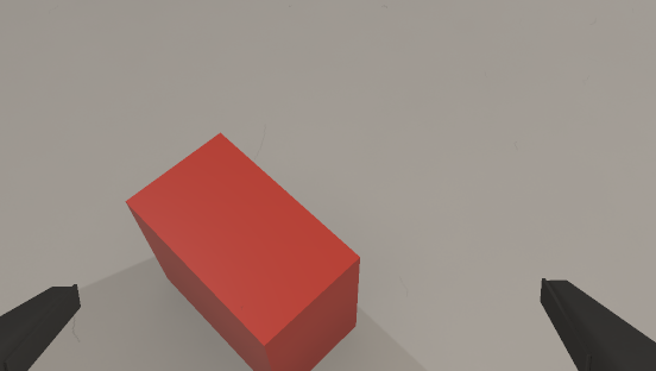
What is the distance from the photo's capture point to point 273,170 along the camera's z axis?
24.0cm

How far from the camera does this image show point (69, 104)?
258 mm

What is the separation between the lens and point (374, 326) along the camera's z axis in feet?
0.681

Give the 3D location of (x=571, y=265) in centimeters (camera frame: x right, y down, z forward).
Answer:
(8.3, 2.7, 21.7)

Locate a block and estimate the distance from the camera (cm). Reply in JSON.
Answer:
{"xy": [251, 261], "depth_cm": 16.5}

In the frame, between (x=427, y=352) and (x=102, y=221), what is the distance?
0.120 metres

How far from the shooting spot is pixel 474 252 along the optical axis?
0.221 metres

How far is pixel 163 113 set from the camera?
255mm

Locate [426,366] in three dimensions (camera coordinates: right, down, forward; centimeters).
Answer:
(3.1, 5.6, 20.0)

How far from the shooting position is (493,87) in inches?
10.24

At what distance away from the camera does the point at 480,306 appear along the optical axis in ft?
0.690

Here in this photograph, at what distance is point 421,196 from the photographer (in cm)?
23.3

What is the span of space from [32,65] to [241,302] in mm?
168
